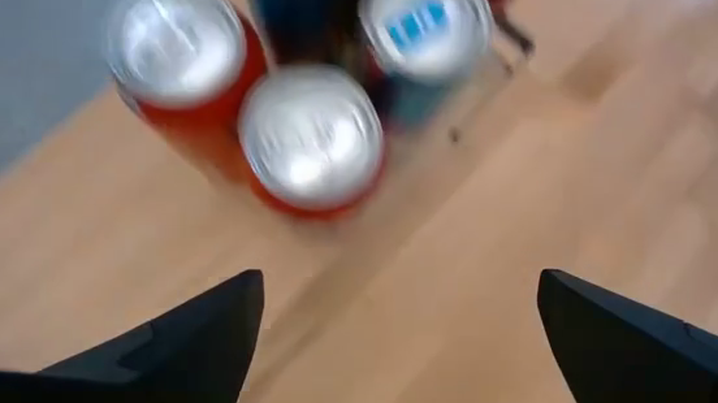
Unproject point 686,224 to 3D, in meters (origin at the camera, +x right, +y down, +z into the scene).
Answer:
(0.362, 0.025, 0.462)

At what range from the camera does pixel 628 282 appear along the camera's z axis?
17.48 inches

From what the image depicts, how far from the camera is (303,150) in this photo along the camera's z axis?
0.527ft

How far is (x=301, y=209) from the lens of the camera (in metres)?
0.17

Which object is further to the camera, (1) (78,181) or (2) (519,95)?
(2) (519,95)

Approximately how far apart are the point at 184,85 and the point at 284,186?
0.06m

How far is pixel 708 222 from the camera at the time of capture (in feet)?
1.52

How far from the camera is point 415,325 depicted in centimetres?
42.1

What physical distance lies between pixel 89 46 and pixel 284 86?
153.5cm

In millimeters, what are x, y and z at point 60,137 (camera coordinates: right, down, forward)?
(-212, -46, 296)

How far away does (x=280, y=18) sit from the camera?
208 millimetres

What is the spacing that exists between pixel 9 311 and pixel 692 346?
16.33 inches

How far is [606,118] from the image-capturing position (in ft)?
1.58

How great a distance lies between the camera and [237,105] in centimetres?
18.2

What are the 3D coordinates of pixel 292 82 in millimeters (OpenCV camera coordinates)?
(-27, -47, 167)

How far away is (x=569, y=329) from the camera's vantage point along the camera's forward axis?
0.09m

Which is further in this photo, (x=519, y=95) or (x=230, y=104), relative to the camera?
(x=519, y=95)

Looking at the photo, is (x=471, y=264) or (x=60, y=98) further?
(x=60, y=98)

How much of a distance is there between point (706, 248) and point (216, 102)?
0.53 metres

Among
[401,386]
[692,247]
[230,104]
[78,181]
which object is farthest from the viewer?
[692,247]

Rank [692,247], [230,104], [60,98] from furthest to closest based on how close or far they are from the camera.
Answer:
[60,98]
[692,247]
[230,104]

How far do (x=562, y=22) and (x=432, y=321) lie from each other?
1.256ft

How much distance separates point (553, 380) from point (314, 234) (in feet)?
0.93
